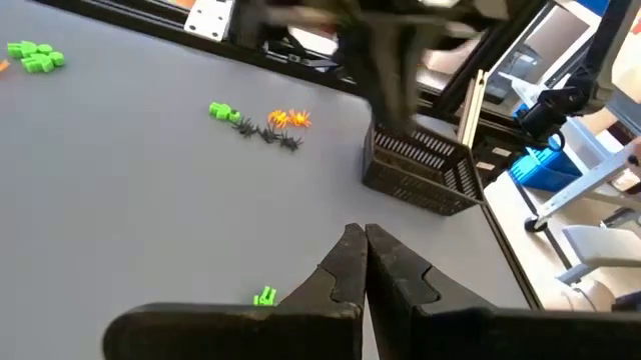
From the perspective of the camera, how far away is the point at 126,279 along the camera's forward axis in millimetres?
234

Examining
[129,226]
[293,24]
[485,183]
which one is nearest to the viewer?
[293,24]

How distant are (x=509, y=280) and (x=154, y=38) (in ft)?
1.784

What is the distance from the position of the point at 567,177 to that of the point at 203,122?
254.8cm

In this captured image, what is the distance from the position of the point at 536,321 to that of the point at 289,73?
0.496 meters

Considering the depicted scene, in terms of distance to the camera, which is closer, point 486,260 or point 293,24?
point 293,24

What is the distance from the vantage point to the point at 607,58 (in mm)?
573

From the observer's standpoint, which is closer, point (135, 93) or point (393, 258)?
point (393, 258)

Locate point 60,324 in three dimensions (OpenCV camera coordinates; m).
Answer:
(-0.166, 0.090, 0.203)

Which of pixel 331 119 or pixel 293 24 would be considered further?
pixel 331 119

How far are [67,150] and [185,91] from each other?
0.472 ft

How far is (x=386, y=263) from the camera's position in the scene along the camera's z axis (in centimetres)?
7.5

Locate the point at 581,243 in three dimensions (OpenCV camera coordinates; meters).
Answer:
(0.729, 0.170, 0.907)

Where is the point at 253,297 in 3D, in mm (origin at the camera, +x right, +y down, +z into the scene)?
(-56, 92, 260)

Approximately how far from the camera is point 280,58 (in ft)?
1.576

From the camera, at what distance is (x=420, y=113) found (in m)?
0.579

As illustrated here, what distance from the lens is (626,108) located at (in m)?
2.009

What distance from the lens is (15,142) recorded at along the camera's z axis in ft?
0.875

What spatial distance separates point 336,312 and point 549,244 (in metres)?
2.339

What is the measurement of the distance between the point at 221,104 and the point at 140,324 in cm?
37.6

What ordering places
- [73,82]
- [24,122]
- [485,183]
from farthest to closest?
[485,183]
[73,82]
[24,122]

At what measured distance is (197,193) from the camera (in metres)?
0.303

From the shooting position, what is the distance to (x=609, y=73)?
58.3 cm
